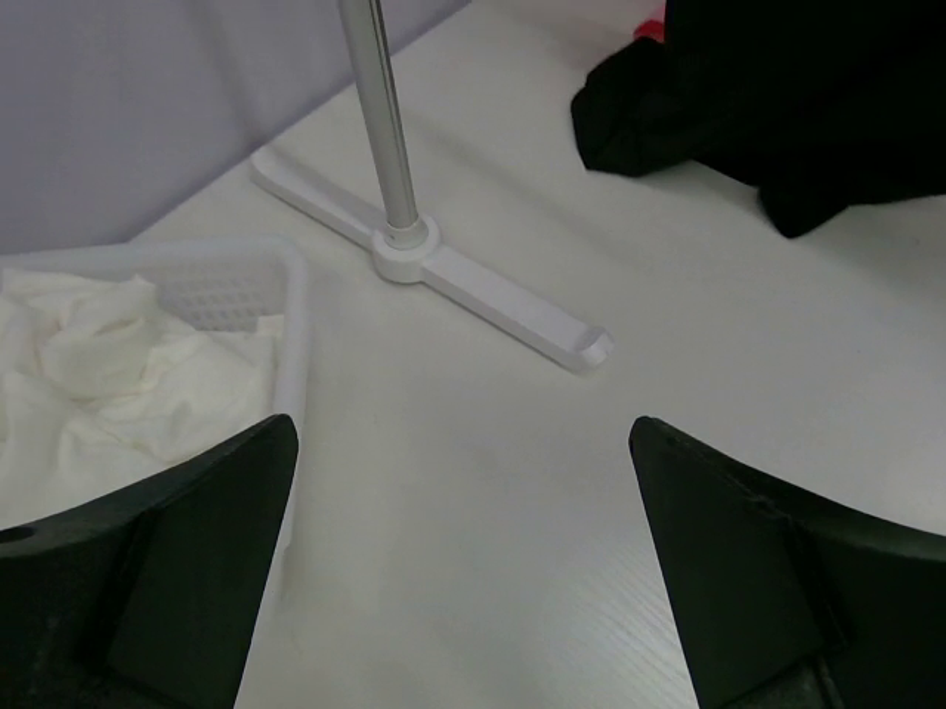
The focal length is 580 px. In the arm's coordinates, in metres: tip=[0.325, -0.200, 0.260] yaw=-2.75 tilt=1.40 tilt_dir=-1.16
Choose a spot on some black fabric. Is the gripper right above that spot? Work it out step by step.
Black fabric: pixel (809, 99)
Where the gripper would land: (513, 590)
Offset right in the image ~ 0.226 m
Offset up in the image ~ 0.312 m
Image right, in the arm's axes = (cos(yaw), sin(yaw)) = (cos(-2.75), sin(-2.75)) = (-0.924, -0.382)
Image up, in the arm's axes = (-sin(yaw), cos(yaw)) = (0.382, -0.924)
Move = offset right * image right + offset up * image up = 0.226 * (-0.924, -0.382) + 0.312 * (0.382, -0.924) = (-0.090, -0.375) m
Goal = tip + move = (0.325, -0.200) + (-0.090, -0.375) = (0.235, -0.575) m
Length of the move = sqrt((-0.090)**2 + (-0.375)**2) = 0.386 m
Lined up (within 0.02 m)? 0.386 >= 0.02, so no
